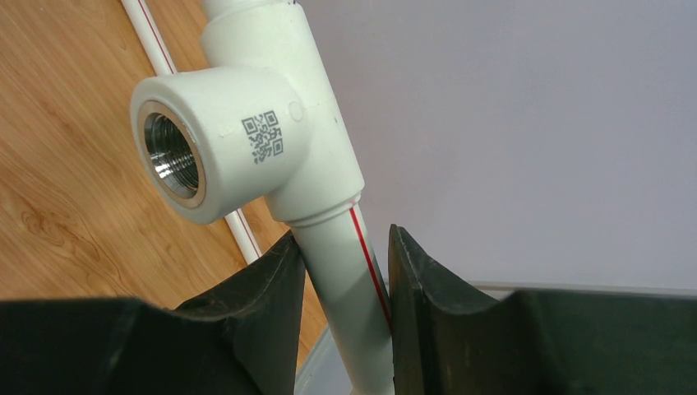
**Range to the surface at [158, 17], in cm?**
It's about 47.1 centimetres away.

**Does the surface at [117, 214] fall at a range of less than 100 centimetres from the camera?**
Yes

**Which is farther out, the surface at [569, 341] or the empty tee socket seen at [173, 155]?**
The empty tee socket seen at [173, 155] is the farther one.

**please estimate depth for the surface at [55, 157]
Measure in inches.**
The camera is 14.6 inches from the surface at [55, 157].

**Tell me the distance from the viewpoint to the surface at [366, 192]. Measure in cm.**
The depth is 63.6 centimetres.

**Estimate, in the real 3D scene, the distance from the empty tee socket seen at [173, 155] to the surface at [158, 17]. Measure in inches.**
Roughly 19.1 inches in a straight line.

